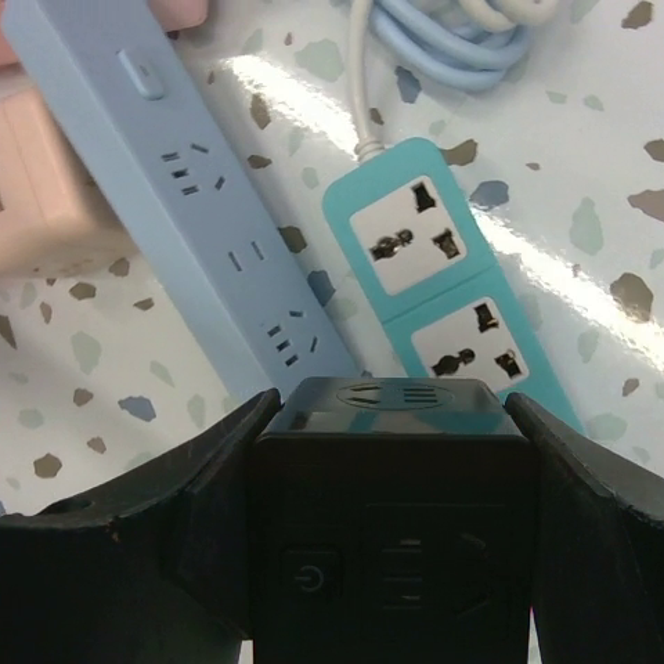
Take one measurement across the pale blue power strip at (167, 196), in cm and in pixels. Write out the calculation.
True size ≈ 4.9 cm
Opposite edges: (122, 223), (235, 156)
Size in pixels = sqrt((235 - 122)^2 + (223 - 156)^2) = 131 px
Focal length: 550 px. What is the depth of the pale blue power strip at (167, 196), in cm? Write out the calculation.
Depth = focal length * true size / size in pixels = 550 * 4.9 / 131 = 20.6 cm
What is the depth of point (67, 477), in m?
0.267
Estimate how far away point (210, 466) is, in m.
0.093
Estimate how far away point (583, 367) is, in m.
0.224
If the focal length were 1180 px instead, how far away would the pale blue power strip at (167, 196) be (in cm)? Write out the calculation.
Depth = focal length * true size / size in pixels = 1180 * 4.9 / 131 = 44.1 cm
